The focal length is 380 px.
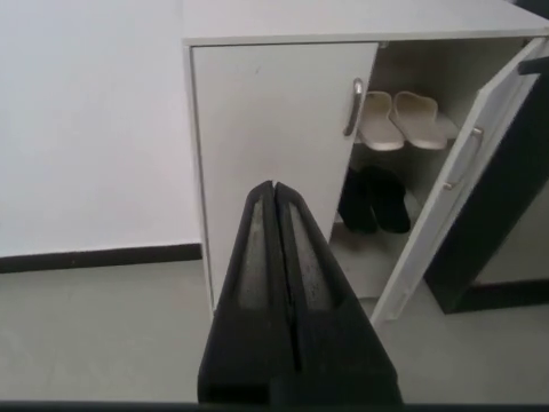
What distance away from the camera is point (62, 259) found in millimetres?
996

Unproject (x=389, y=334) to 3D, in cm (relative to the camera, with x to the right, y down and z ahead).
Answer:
(29.8, 33.6, 99.7)

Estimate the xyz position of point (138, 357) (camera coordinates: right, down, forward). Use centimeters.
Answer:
(-33.2, 37.2, 88.8)

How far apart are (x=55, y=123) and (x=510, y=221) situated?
0.958m

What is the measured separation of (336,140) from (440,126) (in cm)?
26.4

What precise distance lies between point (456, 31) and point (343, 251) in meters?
0.611

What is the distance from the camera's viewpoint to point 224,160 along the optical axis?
1.805 feet

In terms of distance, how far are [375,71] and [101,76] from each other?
55.5cm

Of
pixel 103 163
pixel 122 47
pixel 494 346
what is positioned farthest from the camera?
pixel 494 346

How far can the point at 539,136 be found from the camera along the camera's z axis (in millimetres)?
726

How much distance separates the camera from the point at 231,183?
583mm

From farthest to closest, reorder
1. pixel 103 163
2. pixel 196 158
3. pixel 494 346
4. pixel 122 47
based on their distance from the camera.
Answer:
pixel 494 346, pixel 103 163, pixel 122 47, pixel 196 158

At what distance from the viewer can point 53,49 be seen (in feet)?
2.151

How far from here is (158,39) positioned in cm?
67.9

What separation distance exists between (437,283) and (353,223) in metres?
0.418

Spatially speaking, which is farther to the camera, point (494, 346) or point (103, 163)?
point (494, 346)

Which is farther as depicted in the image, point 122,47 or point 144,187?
point 144,187

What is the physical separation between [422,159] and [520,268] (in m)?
0.384

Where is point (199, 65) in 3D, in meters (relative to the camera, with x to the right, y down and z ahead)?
(-0.090, -0.168, 0.446)

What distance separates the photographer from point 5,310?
0.931 meters

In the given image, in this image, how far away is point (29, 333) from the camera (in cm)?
90.0

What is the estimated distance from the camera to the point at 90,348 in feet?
2.925

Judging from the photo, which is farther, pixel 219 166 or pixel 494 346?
pixel 494 346
